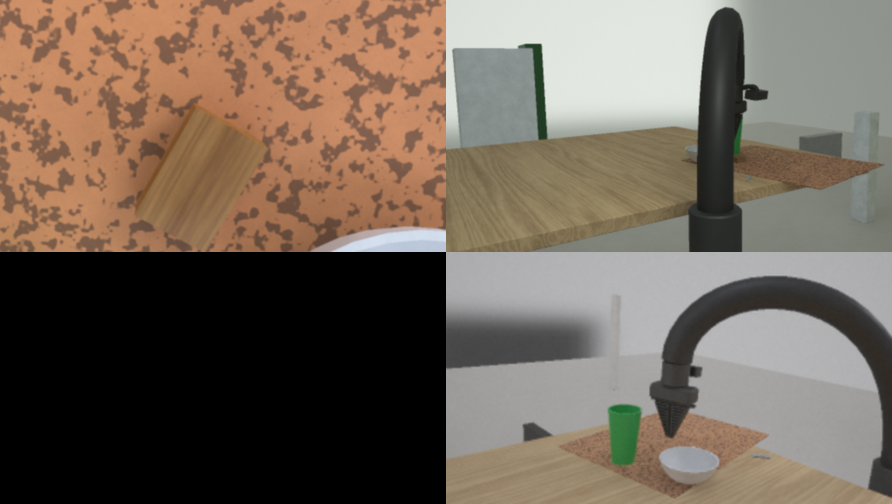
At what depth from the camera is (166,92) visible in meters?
0.168

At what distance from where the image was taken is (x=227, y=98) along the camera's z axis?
0.170 m

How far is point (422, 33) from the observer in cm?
17.4

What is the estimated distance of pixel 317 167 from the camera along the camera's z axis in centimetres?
17.9

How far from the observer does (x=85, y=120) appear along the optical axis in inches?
6.54

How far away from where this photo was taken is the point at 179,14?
163 mm

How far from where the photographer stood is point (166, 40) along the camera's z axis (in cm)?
16.4
